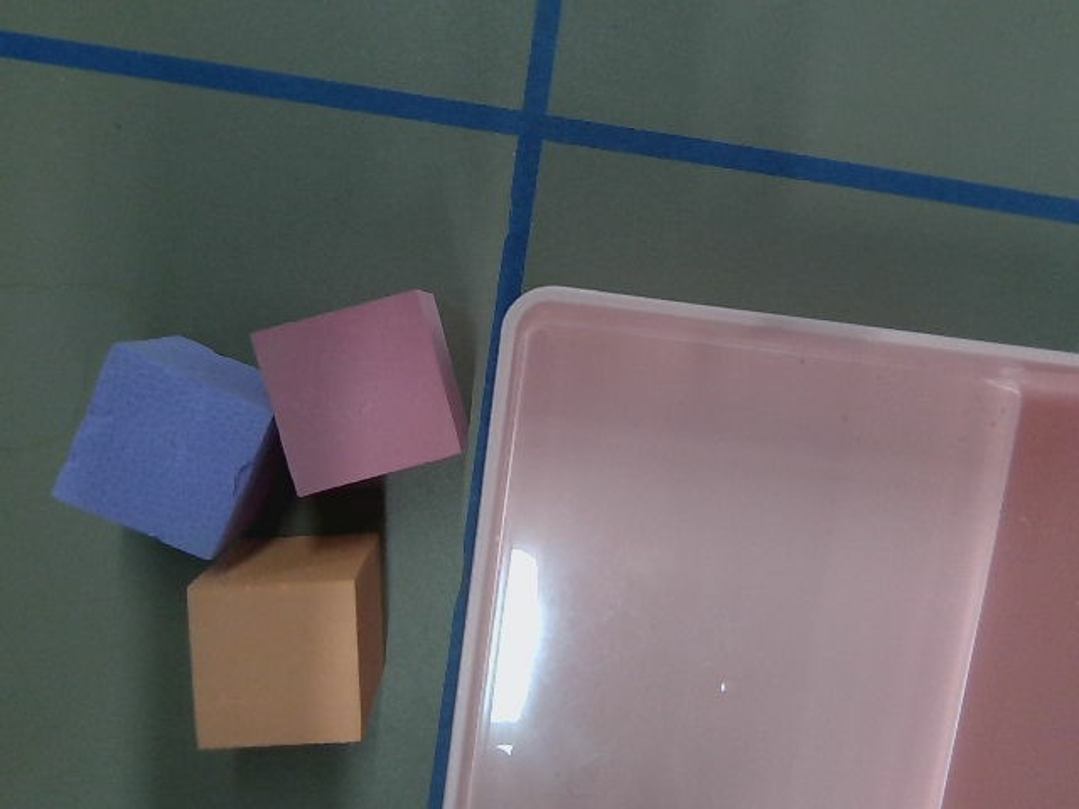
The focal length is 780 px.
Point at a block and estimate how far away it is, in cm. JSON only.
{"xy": [361, 386], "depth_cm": 27.3}
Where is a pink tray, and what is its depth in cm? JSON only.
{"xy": [751, 518], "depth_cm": 34.5}
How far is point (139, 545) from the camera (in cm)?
33.5
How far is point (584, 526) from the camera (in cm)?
34.2
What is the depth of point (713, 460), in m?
0.341
